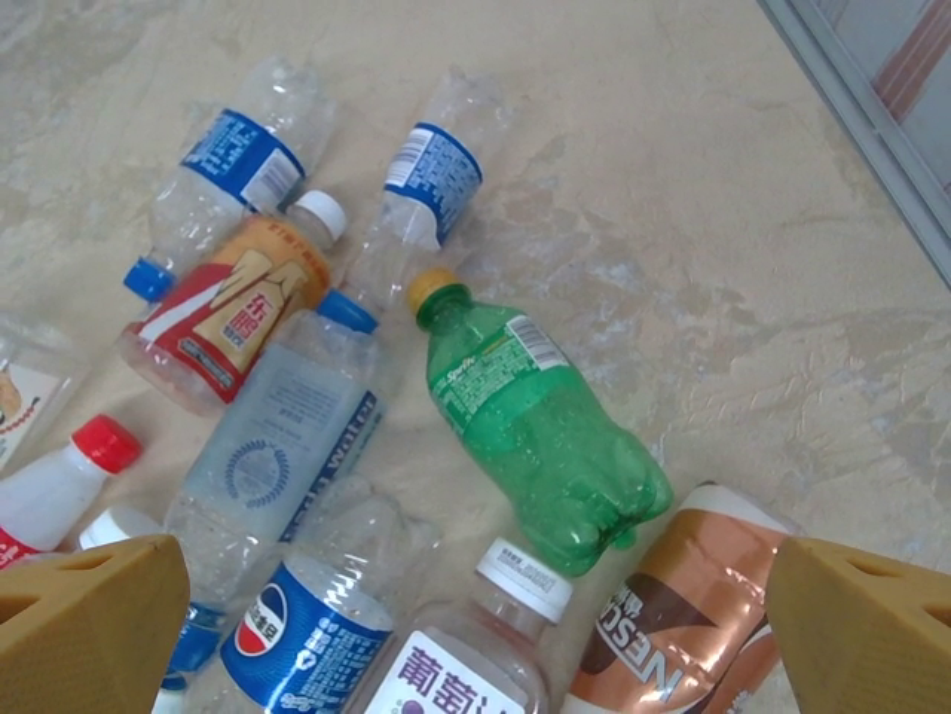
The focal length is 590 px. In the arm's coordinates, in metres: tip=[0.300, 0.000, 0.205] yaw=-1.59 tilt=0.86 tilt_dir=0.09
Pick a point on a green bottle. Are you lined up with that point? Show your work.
Green bottle: at (580, 479)
Going straight down, the gripper lands at: (524, 581)
Gap right in the image ≈ 0.023 m
Gap up in the image ≈ 0.035 m
Image right, in the arm's axes = (cos(yaw), sin(yaw)) = (cos(-1.59), sin(-1.59)) = (-0.019, -1.000)
Image up, in the arm's axes = (-sin(yaw), cos(yaw)) = (1.000, -0.019)
Move = gap right × image right + gap up × image up = 0.023 × (-0.019, -1.000) + 0.035 × (1.000, -0.019) = (0.035, -0.024) m
Goal = tip + move = (0.300, 0.000) + (0.035, -0.024) = (0.335, -0.024) m
Distance to move = √(0.035² + (-0.024)²) = 0.042 m
Lined up (within 0.02 m)? 0.042 ≥ 0.02, so no
